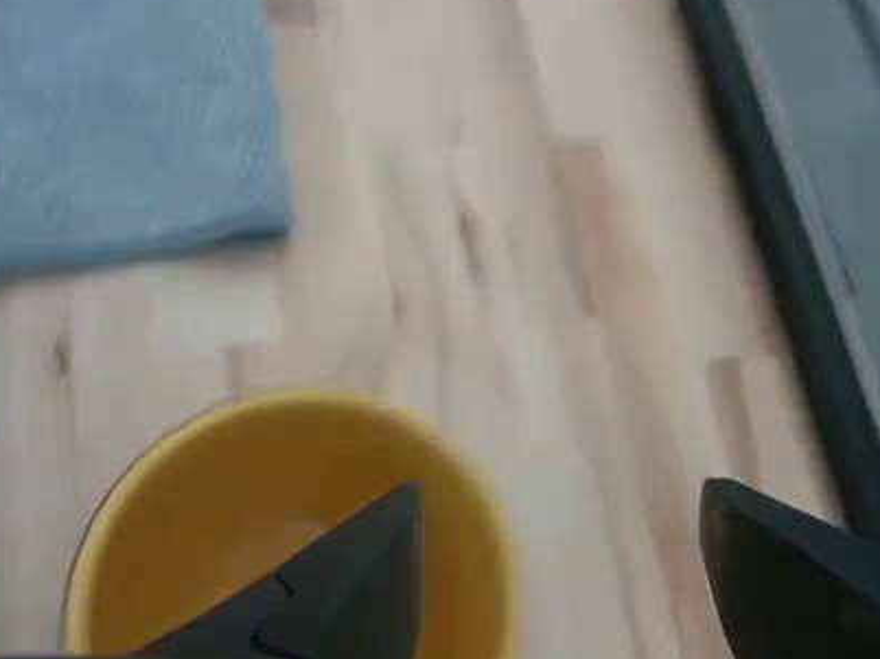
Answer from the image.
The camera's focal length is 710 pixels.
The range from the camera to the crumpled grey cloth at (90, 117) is 25.2 cm.
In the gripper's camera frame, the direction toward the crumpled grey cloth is up.
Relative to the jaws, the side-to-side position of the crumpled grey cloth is 15.5 cm left.
